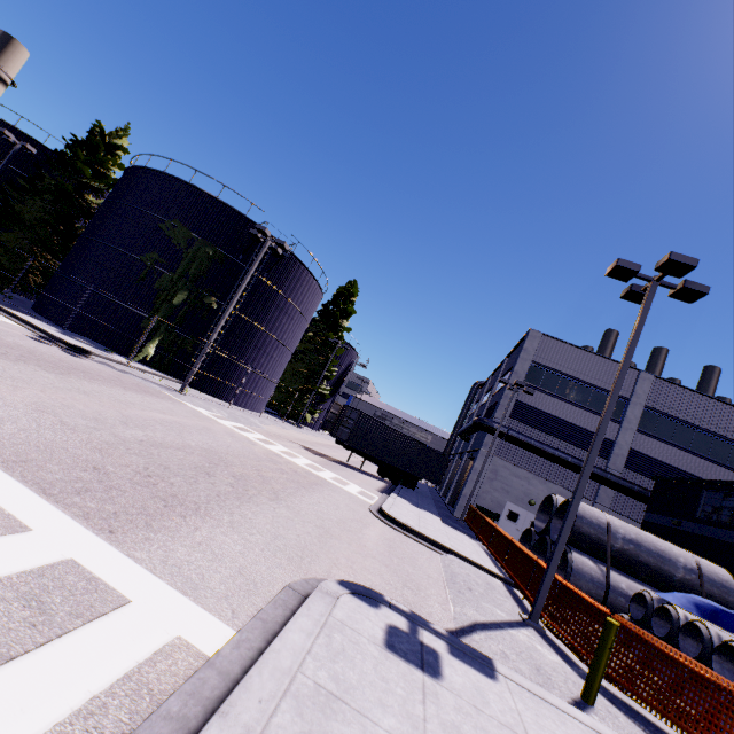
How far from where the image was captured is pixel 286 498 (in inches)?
388

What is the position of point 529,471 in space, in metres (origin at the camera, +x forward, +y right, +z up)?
(25.69, 11.36, -7.35)

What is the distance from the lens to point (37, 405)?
25.1ft

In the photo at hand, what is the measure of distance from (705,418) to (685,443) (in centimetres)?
229

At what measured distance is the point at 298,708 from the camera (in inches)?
115

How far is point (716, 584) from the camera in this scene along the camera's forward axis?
42.3ft

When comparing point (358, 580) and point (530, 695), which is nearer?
point (530, 695)

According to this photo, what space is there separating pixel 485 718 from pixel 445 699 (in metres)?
0.49

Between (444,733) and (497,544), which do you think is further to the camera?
(497,544)

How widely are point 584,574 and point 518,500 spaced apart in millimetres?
13494

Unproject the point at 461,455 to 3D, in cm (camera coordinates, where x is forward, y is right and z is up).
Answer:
(3822, 985, -926)

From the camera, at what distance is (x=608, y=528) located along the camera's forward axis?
13773 mm

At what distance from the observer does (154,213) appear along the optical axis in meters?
24.4

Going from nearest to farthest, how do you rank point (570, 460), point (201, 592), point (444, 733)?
point (444, 733) < point (201, 592) < point (570, 460)

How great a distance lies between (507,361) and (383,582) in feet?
102

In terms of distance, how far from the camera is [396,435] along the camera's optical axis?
2700 centimetres

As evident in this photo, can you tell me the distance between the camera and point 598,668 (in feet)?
20.0

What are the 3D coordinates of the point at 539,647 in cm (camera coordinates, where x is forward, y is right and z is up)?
(757, 356, -579)

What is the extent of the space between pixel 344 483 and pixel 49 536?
14102mm

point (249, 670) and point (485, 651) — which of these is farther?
point (485, 651)

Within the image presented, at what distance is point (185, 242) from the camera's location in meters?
24.3

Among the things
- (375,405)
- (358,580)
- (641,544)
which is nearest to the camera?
(358,580)

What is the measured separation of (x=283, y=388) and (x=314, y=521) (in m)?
32.0
